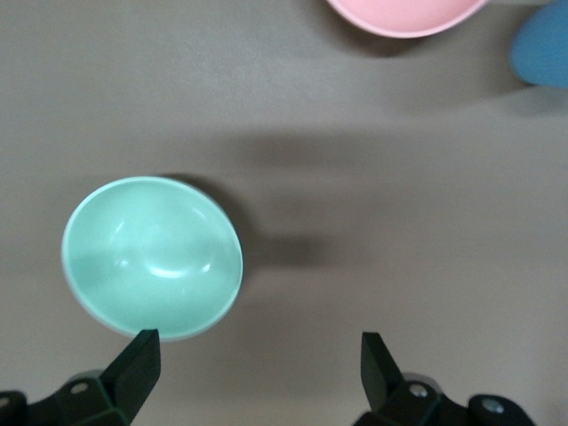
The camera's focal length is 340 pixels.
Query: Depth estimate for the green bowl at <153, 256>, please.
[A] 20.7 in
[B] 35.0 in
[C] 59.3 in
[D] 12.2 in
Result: [D]
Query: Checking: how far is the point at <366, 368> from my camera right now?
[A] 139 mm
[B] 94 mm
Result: [A]
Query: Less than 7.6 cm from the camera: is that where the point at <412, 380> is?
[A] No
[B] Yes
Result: [A]
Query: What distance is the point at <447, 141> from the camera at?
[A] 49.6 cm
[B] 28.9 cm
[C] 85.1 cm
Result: [B]
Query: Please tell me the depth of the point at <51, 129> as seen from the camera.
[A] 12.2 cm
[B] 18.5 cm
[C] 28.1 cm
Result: [C]
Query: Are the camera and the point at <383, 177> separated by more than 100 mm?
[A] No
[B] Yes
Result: [B]
